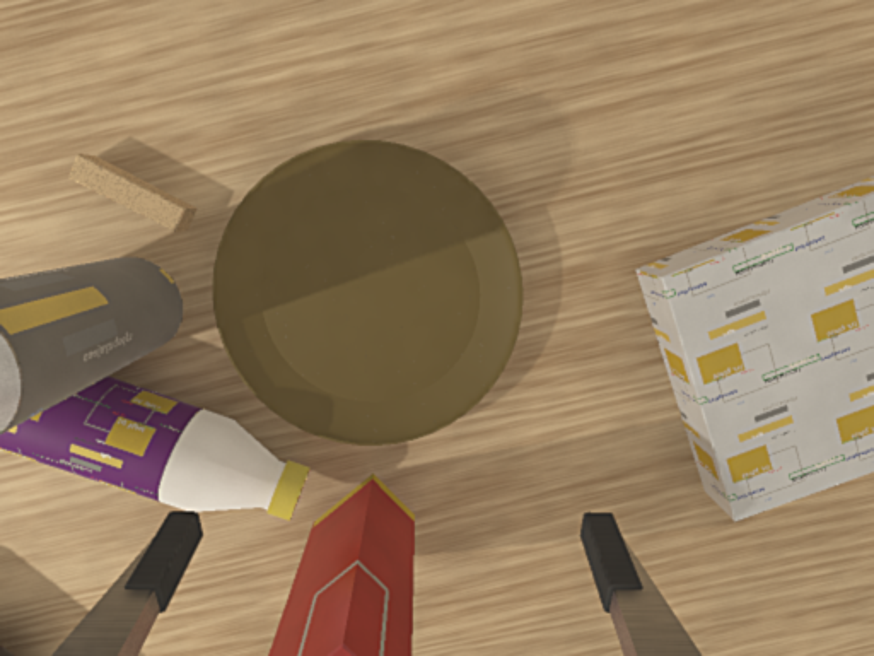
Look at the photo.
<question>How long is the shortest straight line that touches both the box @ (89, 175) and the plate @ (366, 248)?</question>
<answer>21 millimeters</answer>
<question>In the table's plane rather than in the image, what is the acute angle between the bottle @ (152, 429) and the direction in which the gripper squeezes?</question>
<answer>21°</answer>
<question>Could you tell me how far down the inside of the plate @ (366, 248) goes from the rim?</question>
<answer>12 millimeters</answer>
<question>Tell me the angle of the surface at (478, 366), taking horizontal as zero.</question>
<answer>25°</answer>
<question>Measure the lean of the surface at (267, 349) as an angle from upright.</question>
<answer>70°</answer>
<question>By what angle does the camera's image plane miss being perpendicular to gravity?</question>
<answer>13°</answer>
